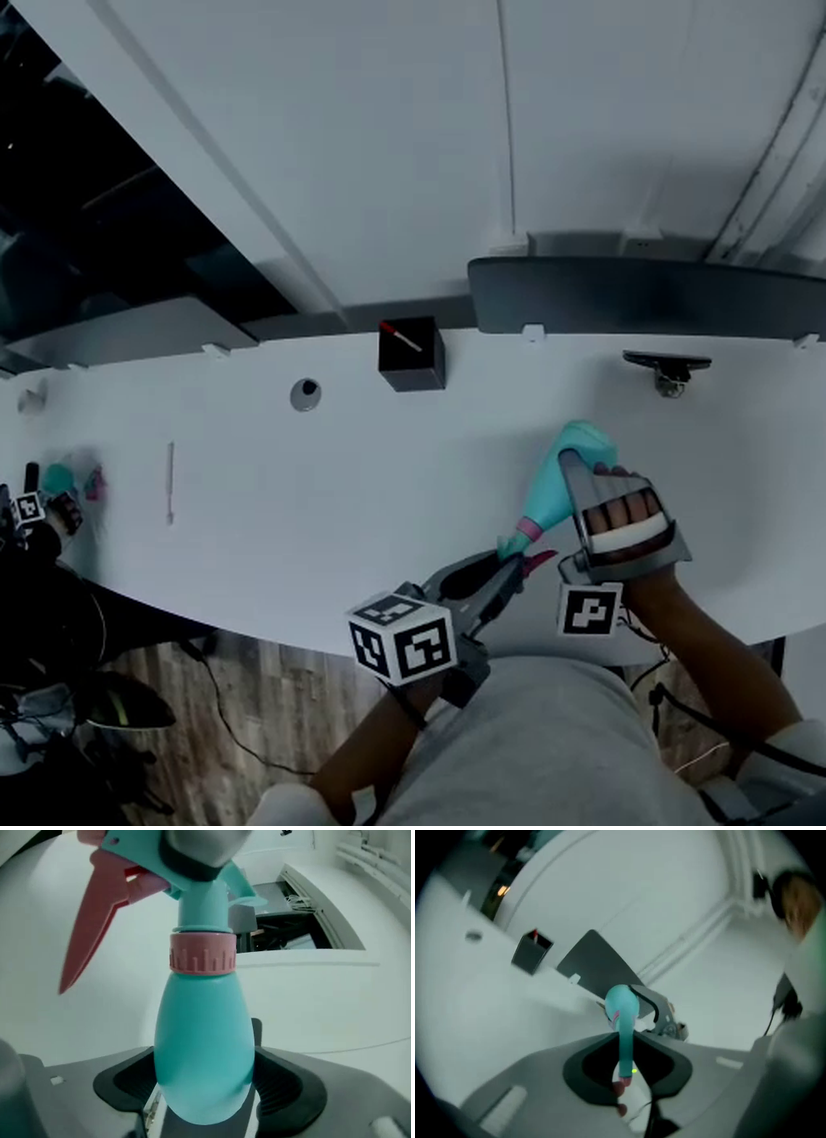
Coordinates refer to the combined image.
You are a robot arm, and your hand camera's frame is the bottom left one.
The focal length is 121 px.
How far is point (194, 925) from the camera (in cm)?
5.9
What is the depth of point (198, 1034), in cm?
6.3
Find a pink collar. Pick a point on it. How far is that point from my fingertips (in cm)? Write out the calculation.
Where the fingertips would meet: at (197, 1040), depth ≈ 10.7 cm
Pink collar: at (202, 953), depth ≈ 6.0 cm
Ahead = object depth - fingertip depth = 6.0 - 10.7 = -4.7 cm
Right of the fingertips ≈ 0.6 cm
Down from the fingertips ≈ -6.9 cm
Total distance = sqrt(ahead^2 + right^2 + down^2) = sqrt((-4.7)^2 + 0.6^2 + (-6.9)^2) = 8.4 cm
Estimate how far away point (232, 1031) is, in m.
0.067
